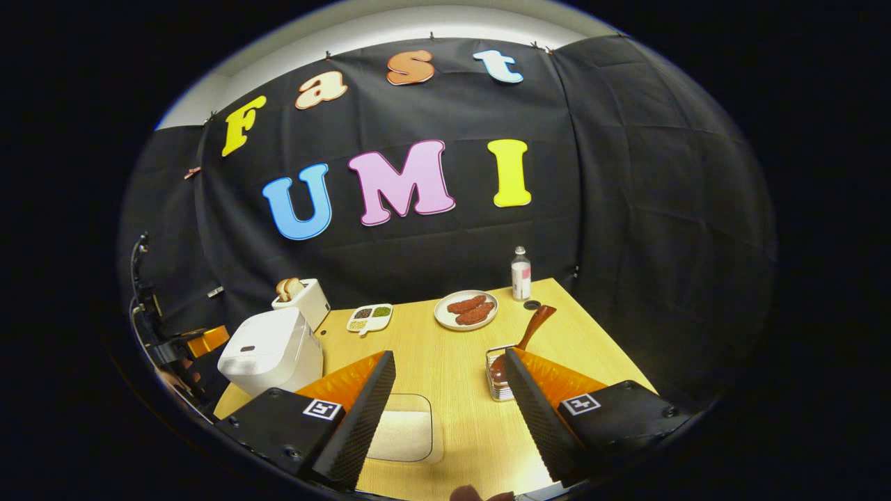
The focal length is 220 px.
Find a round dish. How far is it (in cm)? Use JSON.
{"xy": [447, 317], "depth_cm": 65.4}
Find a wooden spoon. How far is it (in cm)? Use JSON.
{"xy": [546, 310], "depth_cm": 33.8}
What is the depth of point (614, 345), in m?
0.378
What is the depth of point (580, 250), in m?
0.898
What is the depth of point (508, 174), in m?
0.784
